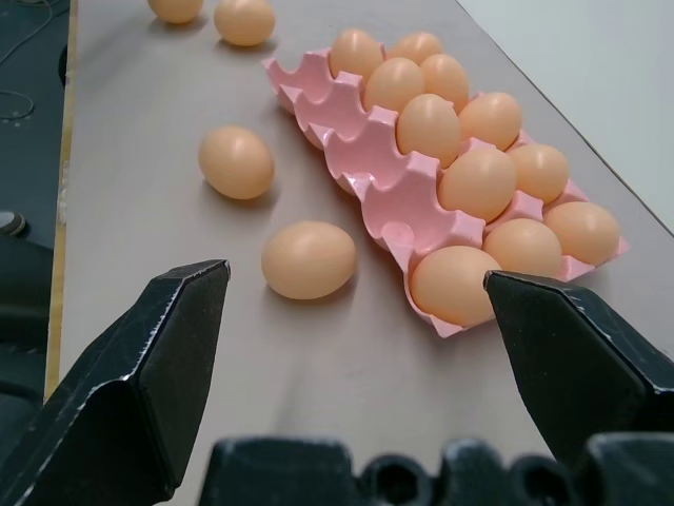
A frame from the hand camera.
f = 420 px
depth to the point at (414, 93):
27.1 cm
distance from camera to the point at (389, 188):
23.7 cm
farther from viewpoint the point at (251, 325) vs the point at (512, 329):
The point at (251, 325)
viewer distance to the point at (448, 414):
18.9 cm
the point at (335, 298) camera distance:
21.9 cm
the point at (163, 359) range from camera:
6.3 cm
